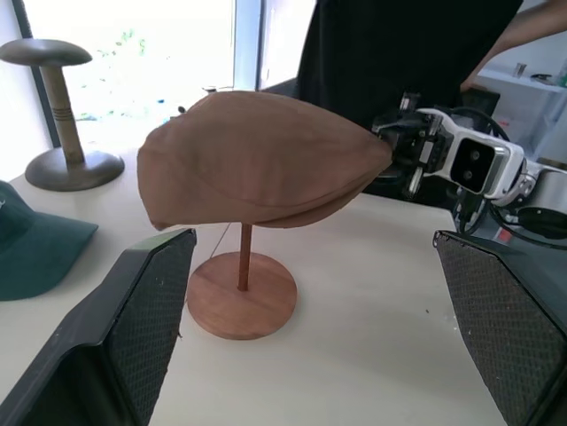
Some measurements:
I want to know how far the hat stand located at x=243, y=294 is from the cap located at x=257, y=159. 21.3 centimetres
Is the spot at x=243, y=351 set back farther from the camera than the cap located at x=257, y=159? Write 1 for yes and 0 for no. 1
Which one is more distant from the lens: the hat stand located at x=243, y=294 or the spot at x=127, y=328? The hat stand located at x=243, y=294
In this photo, does the spot at x=74, y=284 lie less than 21 centimetres from the point the shot was taken from? Write 1 for yes and 0 for no. 0
what is distance between the spot at x=535, y=358 and the spot at x=127, y=328 7.3 centimetres
What's the depth of the spot at x=257, y=347 in this frame? 38.5 centimetres
